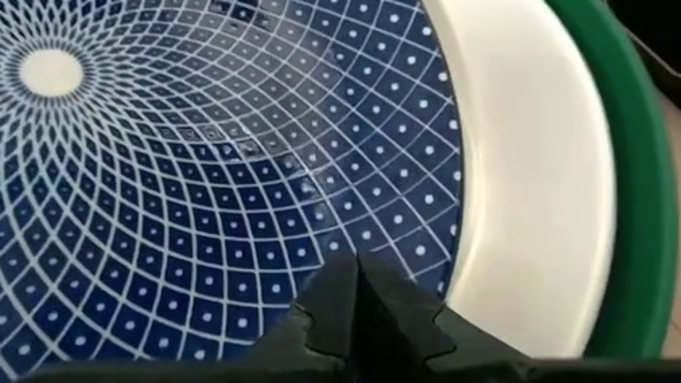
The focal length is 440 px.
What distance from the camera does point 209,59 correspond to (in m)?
0.160

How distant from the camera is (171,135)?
15.1cm

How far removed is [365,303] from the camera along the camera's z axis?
0.283ft

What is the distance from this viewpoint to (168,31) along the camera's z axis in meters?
0.161

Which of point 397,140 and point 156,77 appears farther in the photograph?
point 156,77

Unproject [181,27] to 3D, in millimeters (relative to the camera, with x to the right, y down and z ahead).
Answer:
(-61, -62, 162)

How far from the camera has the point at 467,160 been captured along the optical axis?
0.416 ft

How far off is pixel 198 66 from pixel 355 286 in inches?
4.50

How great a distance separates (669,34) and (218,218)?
150mm

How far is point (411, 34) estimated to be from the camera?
0.144 metres

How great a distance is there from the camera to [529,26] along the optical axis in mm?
129

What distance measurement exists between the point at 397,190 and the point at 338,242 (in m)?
0.023

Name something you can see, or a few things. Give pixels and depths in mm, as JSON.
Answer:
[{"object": "white plate", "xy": [528, 163], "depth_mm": 120}]

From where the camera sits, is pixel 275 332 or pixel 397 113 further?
pixel 397 113

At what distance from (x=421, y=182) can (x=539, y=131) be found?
3.4cm

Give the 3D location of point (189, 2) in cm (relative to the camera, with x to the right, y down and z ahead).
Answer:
(-5.8, -7.2, 16.2)

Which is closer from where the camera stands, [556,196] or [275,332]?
[275,332]

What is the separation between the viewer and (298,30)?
0.522ft
